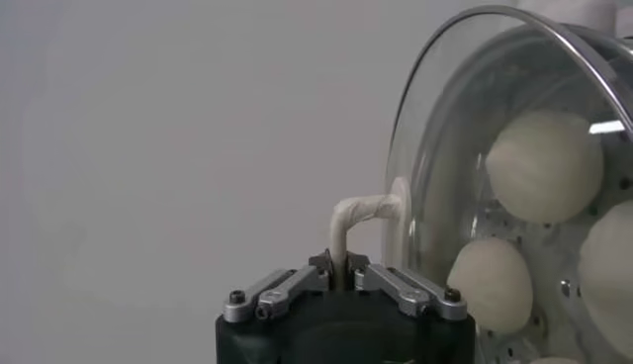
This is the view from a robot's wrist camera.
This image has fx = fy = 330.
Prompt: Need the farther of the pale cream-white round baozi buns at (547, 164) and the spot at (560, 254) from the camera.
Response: The spot at (560, 254).

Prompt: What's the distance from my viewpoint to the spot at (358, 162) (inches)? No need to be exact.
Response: 21 in.

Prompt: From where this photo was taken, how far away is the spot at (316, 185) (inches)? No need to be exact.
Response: 21 in.

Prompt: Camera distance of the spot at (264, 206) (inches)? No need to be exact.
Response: 21 in.

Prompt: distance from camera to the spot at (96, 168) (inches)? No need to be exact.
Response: 20 in.

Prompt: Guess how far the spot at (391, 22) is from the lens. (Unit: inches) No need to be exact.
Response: 21 in.

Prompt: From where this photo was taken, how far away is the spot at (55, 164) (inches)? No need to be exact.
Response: 20 in.

